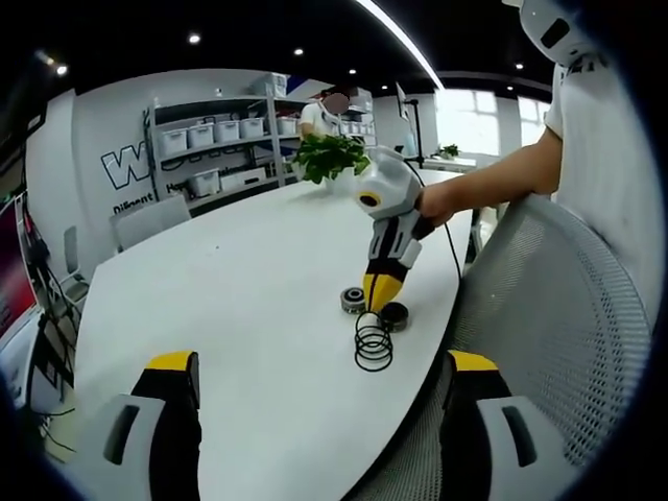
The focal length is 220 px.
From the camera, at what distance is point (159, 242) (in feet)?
2.445

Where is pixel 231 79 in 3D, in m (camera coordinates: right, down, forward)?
(-1.445, -2.558, 2.251)

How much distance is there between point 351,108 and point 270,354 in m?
4.249

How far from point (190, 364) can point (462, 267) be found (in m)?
0.431

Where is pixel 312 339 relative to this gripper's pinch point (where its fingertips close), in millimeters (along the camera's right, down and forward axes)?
(-25, 51, 154)

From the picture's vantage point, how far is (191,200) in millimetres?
2025

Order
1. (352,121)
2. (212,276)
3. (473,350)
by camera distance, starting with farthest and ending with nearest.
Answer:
(352,121), (212,276), (473,350)

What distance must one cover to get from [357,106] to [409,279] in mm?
4398

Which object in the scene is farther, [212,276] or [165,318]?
[212,276]

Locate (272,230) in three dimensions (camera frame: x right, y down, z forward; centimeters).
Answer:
(-17.5, -7.4, 66.5)

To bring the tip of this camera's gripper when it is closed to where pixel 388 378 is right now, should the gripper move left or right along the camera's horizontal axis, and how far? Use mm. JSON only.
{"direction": "right", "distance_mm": 60}

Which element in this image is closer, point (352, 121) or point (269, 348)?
point (269, 348)

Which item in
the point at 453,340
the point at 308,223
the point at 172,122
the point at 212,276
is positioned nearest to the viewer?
the point at 453,340

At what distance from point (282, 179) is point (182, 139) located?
1.375 m

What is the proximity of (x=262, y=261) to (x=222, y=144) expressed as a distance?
2060 millimetres

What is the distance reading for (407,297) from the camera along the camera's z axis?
1.048 ft

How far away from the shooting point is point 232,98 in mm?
1822

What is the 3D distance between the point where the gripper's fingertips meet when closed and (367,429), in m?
0.115

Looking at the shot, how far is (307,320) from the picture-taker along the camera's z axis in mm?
301

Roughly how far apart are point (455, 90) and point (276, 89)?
4312 millimetres

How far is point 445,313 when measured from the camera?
27.7 cm

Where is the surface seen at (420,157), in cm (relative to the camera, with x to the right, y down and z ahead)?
(93.0, -100.0, 199.0)

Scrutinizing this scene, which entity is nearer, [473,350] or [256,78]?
[473,350]

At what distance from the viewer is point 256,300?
35.5cm

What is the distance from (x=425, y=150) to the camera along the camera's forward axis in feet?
15.467

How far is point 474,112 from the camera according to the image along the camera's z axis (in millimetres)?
3563

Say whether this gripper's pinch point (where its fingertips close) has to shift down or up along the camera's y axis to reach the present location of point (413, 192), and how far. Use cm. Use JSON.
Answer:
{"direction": "up", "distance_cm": 13.5}
